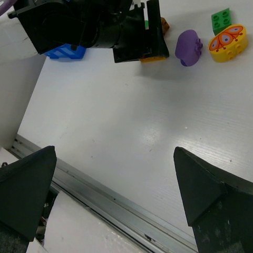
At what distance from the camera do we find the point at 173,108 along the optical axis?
0.413 m

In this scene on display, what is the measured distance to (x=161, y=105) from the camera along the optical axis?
43.0 centimetres

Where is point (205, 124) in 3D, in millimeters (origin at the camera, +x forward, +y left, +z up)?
(368, -139, 3)

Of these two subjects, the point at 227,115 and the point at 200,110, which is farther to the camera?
the point at 200,110

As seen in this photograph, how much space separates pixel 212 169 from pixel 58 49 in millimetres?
623

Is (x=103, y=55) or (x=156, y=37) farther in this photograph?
(x=103, y=55)

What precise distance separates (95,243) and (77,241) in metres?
0.053

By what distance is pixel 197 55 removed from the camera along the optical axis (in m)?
0.399

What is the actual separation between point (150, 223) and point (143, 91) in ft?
0.893

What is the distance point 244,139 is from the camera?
0.328 metres

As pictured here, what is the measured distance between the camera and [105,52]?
1.896 ft

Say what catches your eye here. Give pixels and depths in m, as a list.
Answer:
- metal rail (107, 203): 0.447 m

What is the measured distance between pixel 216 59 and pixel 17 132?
705 mm

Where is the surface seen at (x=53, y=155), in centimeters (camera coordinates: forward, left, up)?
(14.6, 5.2, -2.1)

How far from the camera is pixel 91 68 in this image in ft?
1.960

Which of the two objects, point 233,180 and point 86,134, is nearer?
point 233,180

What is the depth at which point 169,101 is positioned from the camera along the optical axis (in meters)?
0.422

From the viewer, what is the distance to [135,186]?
418 mm
